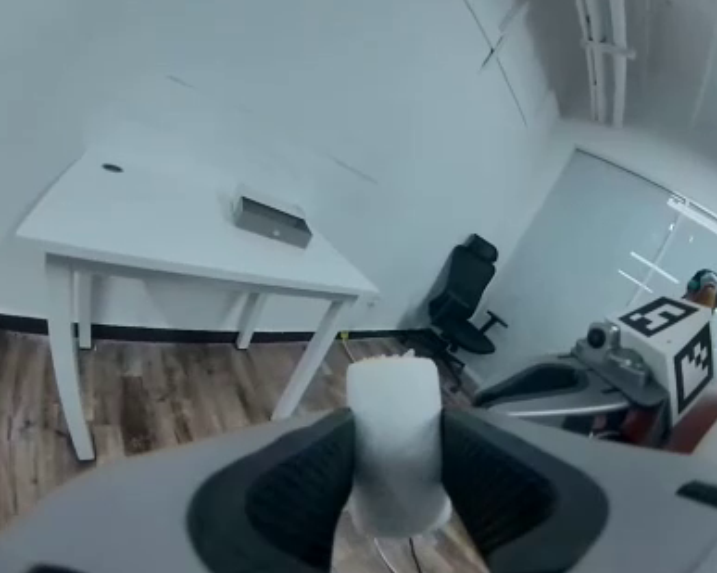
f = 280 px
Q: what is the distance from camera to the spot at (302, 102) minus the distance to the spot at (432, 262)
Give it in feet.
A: -4.0 feet
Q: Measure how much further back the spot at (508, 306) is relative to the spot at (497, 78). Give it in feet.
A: 3.3 feet
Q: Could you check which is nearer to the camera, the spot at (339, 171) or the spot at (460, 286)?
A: the spot at (339, 171)
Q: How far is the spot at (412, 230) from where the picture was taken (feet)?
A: 6.0 feet
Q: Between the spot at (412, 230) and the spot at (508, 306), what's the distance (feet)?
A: 4.3 feet
